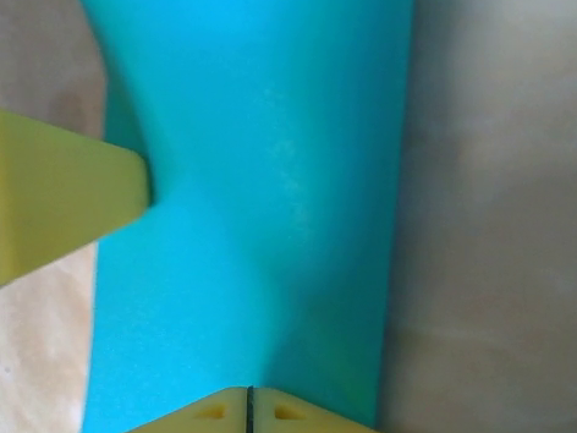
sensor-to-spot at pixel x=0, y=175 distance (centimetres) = 8.5
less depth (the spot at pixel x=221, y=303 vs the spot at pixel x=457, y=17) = spot at pixel x=457, y=17
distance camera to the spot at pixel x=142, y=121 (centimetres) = 11.2
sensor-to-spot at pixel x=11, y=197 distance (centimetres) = 8.6
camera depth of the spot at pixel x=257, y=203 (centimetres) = 9.1
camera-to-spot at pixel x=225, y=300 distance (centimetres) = 10.1
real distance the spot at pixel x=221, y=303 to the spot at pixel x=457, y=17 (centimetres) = 6.8
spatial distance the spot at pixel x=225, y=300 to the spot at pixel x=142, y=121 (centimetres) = 4.7
